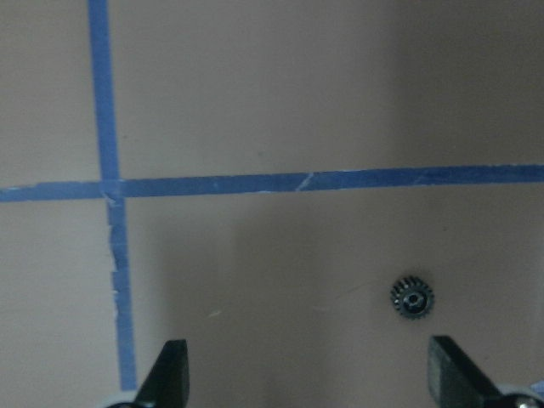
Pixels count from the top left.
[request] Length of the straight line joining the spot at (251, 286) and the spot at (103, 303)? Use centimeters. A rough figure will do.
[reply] 8 centimeters.
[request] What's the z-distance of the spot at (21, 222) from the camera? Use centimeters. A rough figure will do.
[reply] 22 centimeters.
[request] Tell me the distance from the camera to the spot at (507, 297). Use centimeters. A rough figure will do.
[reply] 22 centimeters.
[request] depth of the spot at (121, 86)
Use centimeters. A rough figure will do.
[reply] 20 centimeters.
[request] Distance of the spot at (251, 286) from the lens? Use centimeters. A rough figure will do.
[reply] 22 centimeters.
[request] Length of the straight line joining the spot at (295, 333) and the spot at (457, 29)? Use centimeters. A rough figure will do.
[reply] 18 centimeters.
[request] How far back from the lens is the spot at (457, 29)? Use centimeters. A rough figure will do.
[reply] 20 centimeters.
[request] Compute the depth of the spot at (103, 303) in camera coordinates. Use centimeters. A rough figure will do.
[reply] 22 centimeters.
